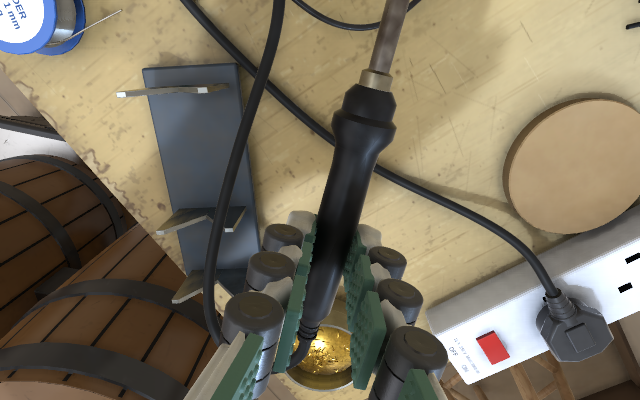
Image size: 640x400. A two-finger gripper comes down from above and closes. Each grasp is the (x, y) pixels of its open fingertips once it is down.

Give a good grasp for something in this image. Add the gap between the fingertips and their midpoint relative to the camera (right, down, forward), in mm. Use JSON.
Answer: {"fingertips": [[179, 66], [188, 111]], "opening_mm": 25, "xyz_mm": [-80, -65, 211]}

